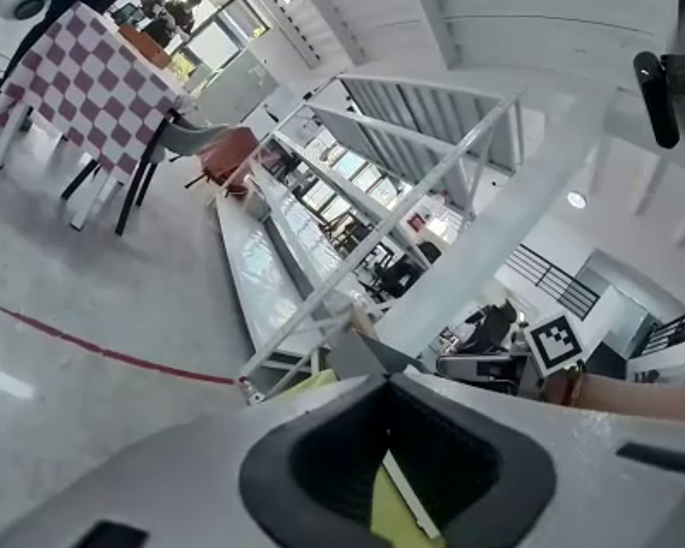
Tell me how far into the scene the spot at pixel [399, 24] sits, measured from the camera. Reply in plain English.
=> Somewhere near 2.17 metres.
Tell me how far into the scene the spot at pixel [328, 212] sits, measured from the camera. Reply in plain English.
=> Somewhere near 7.15 metres.
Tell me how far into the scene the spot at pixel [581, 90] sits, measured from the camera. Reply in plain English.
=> Somewhere near 1.12 metres.
